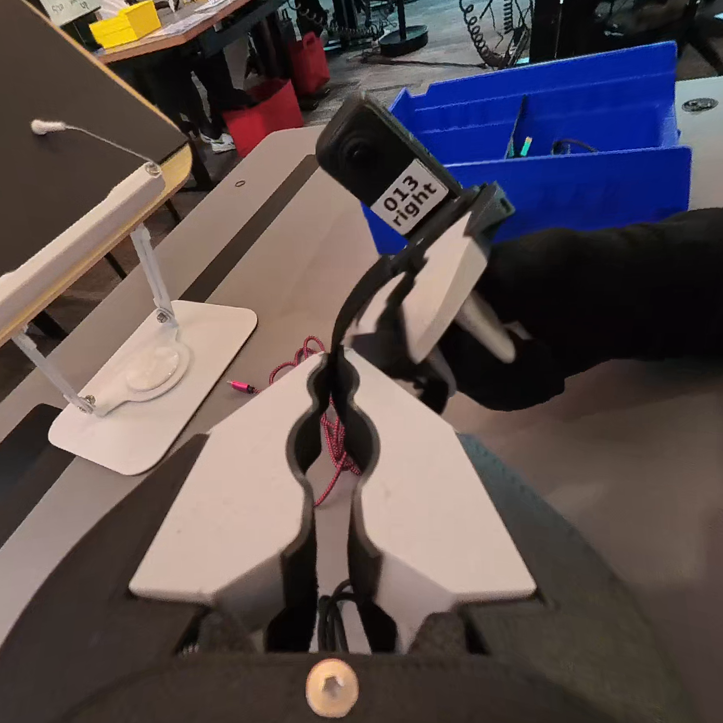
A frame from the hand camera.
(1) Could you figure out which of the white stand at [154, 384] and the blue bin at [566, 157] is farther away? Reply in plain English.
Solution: The white stand, by depth.
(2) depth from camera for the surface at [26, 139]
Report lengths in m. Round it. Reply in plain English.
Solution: Estimated at 0.34 m.
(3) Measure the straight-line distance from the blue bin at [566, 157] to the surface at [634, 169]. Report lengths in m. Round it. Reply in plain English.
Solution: Close to 0.05 m.
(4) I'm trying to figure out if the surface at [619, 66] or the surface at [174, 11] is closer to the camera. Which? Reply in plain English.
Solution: Pretty sure it's the surface at [619, 66].
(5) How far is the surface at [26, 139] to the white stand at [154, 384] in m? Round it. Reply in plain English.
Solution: They're about 0.23 m apart.
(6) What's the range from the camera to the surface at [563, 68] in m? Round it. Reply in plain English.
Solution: 0.50 m, roughly.
